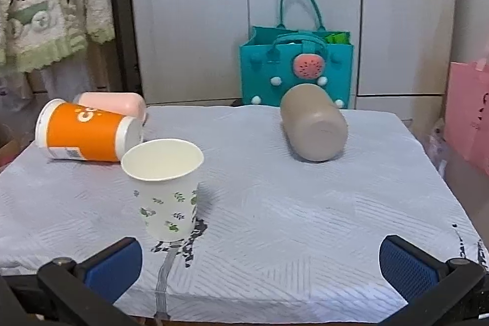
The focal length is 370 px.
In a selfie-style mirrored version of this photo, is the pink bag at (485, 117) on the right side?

no

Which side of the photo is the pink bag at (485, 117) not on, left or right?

left

